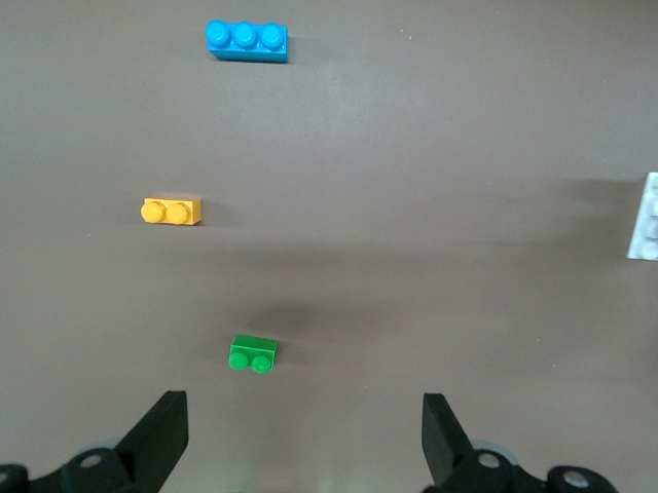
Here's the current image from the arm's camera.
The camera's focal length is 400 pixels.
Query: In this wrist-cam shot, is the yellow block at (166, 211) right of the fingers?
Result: nope
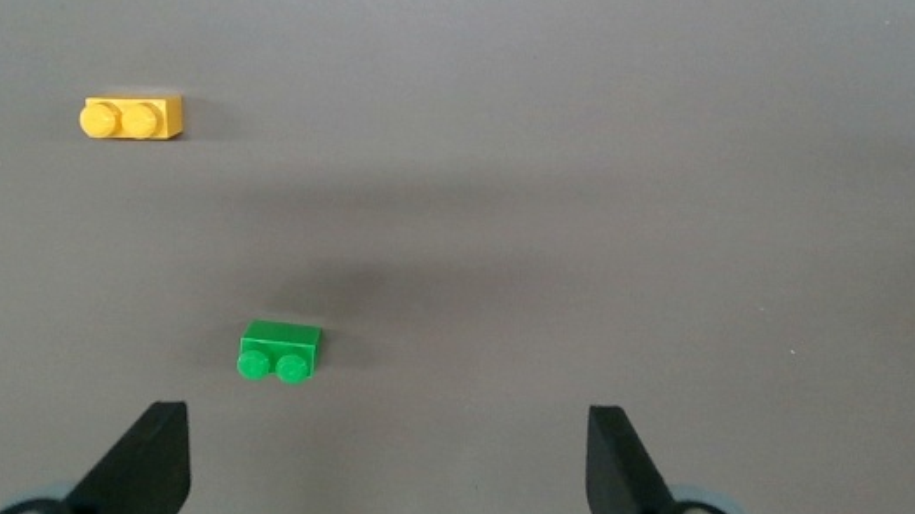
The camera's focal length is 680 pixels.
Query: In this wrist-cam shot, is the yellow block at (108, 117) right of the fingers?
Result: nope
